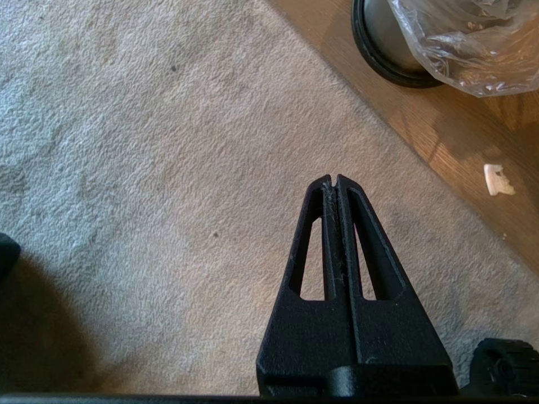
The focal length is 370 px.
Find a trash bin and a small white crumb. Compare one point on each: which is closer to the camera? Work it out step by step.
Trash bin: pixel (387, 44), depth ~ 54.2 cm
Small white crumb: pixel (498, 179), depth ~ 61.8 cm
Compare the depths: 54.2 < 61.8
Closer: trash bin
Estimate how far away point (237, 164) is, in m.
0.607
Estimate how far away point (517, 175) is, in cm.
61.8
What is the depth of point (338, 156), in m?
0.610
